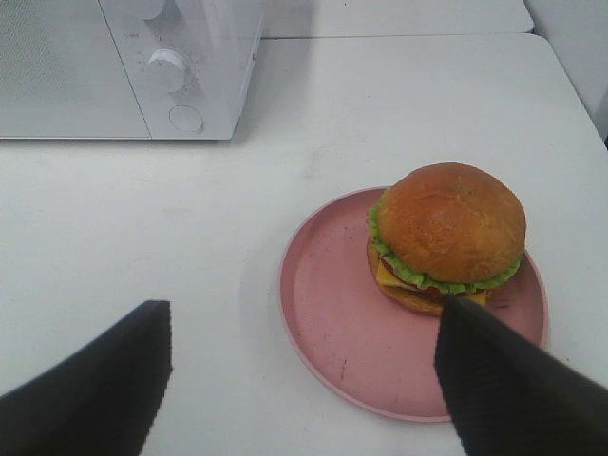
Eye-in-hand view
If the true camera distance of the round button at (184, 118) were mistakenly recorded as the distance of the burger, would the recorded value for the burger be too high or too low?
too high
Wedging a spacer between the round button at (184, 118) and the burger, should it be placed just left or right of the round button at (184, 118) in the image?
right
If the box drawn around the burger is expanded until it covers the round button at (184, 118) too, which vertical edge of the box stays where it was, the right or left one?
right
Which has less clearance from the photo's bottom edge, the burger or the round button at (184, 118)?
the burger
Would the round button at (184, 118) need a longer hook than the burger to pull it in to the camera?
yes
